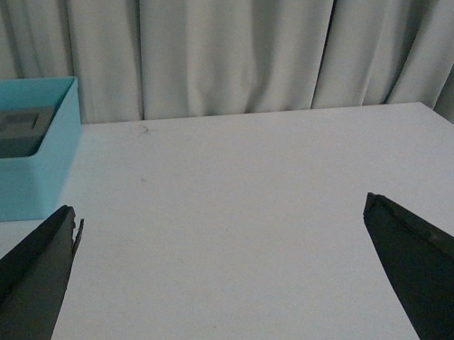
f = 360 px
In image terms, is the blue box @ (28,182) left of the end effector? yes
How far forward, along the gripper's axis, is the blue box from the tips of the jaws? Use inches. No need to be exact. about 10 inches
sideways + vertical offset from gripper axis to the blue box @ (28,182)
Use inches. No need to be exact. 7 inches to the left; 8 inches down
